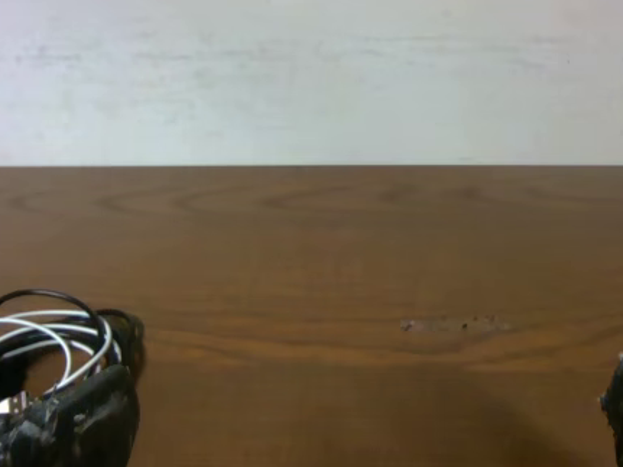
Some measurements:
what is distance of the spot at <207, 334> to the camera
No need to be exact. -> It's about 35 centimetres away.
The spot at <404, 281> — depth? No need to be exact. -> 38 centimetres, roughly.
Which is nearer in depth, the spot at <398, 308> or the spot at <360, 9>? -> That's the spot at <398, 308>.
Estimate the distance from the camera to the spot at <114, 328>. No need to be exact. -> Maybe 36 centimetres.
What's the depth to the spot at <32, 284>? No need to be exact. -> It's roughly 43 centimetres from the lens.
